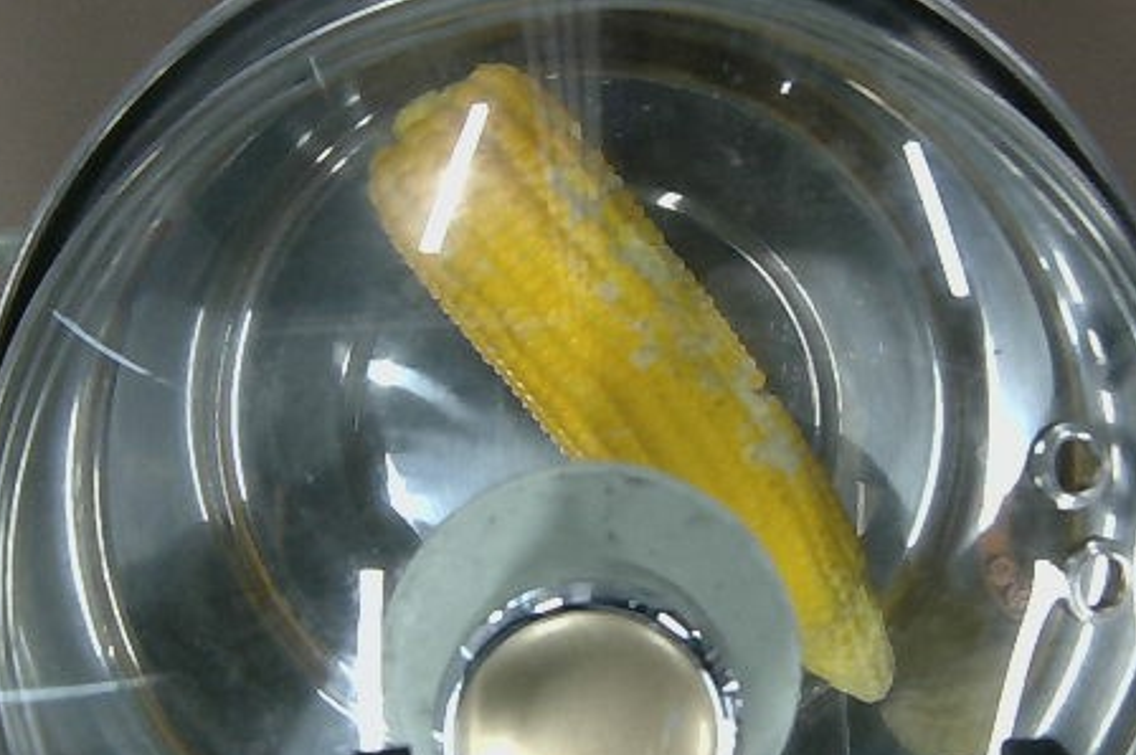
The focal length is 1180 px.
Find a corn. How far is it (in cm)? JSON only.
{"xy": [503, 211], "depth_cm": 25.4}
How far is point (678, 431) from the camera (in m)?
0.264
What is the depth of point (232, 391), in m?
0.269
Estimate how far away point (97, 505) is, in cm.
23.9
